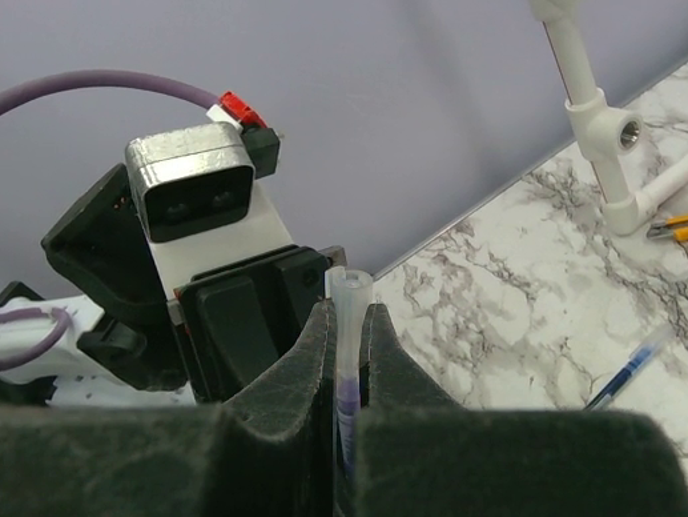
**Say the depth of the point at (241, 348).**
20.2 centimetres

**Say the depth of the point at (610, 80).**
72.0 centimetres

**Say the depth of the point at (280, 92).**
60.1 centimetres

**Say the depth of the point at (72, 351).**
37.8 centimetres

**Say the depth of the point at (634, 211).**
51.2 centimetres

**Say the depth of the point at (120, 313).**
29.1 centimetres

